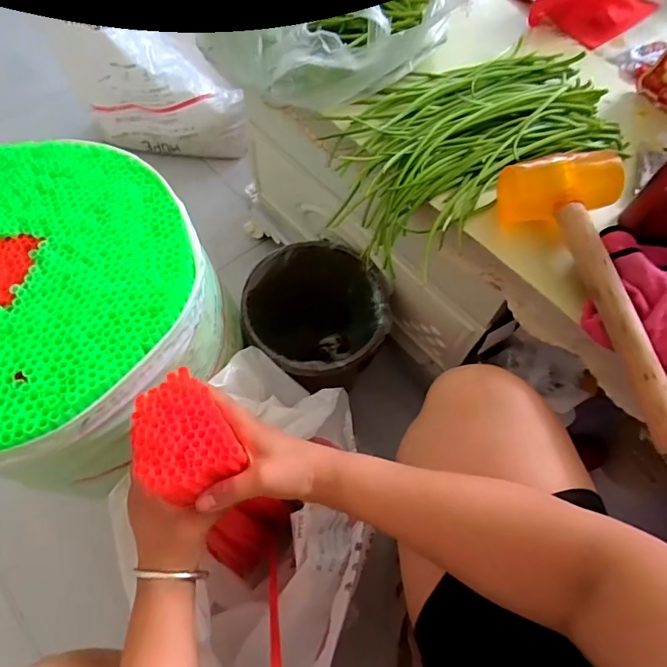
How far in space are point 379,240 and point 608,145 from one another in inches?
11.76

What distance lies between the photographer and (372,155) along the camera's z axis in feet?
1.854

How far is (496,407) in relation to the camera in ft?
1.412

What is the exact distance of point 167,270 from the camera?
0.445 meters

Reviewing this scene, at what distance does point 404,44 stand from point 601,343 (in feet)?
1.351

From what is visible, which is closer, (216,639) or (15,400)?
(15,400)

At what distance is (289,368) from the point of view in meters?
0.683

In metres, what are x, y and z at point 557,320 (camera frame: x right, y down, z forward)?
(0.230, -0.013, 0.480)

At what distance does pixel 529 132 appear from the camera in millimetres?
548

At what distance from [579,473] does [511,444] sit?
0.079 m

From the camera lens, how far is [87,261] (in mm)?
444

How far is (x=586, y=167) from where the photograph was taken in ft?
1.560

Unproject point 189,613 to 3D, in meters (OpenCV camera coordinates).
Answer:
(-0.120, 0.234, 0.391)

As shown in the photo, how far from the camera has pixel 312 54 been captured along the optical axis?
496 mm

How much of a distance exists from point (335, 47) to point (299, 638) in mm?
617

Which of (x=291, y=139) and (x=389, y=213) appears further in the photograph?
(x=291, y=139)

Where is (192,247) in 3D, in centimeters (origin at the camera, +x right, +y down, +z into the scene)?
(-14.0, -8.6, 46.5)

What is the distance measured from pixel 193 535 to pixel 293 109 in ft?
1.795

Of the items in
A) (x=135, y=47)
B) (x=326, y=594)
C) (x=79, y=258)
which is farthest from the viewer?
(x=135, y=47)

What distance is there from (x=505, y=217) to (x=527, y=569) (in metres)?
0.358

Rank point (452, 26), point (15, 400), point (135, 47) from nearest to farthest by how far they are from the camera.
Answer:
point (15, 400), point (452, 26), point (135, 47)

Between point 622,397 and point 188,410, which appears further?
point 622,397

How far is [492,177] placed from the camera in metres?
0.532
